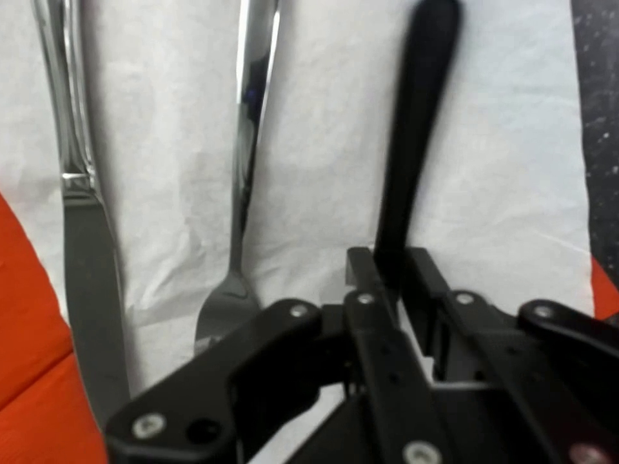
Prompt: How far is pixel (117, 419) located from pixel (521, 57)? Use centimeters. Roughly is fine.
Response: about 15 centimeters

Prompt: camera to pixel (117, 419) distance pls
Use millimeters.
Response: about 84 millimeters

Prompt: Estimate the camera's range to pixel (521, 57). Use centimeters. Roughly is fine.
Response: about 15 centimeters

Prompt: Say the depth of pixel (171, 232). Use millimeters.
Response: about 168 millimeters

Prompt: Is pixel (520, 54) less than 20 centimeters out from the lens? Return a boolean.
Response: true

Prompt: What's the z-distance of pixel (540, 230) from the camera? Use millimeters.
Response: about 170 millimeters

